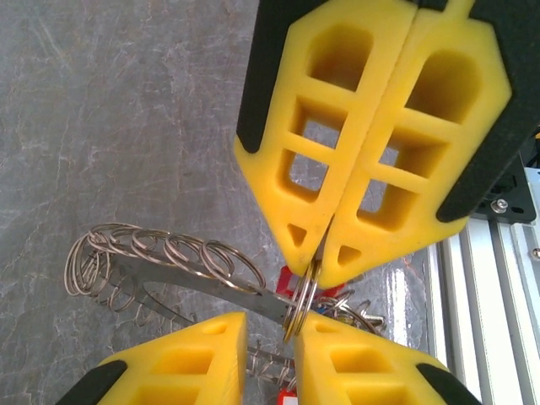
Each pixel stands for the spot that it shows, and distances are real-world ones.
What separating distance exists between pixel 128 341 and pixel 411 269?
23.6cm

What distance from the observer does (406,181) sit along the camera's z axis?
0.217 ft

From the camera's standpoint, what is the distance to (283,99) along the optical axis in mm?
66

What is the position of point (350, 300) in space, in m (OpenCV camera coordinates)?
(0.069, 0.079, 0.269)

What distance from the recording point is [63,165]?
0.331 metres

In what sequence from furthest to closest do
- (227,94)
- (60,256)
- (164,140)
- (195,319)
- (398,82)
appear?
(227,94) > (164,140) > (60,256) > (195,319) > (398,82)

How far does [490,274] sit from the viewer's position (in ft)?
0.934

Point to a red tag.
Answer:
(288, 277)

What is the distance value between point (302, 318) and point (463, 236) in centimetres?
27.9

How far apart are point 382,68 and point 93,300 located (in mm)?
279

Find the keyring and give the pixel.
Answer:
(302, 302)

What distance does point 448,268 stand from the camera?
11.27 inches

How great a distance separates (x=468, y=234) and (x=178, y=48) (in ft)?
1.317

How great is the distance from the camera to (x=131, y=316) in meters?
0.259

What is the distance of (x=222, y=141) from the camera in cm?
35.2

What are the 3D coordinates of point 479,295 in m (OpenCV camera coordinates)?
(0.179, 0.077, 0.275)

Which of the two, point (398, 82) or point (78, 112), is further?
point (78, 112)

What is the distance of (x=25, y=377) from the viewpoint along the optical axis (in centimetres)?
23.5

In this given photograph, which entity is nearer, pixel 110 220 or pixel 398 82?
pixel 398 82
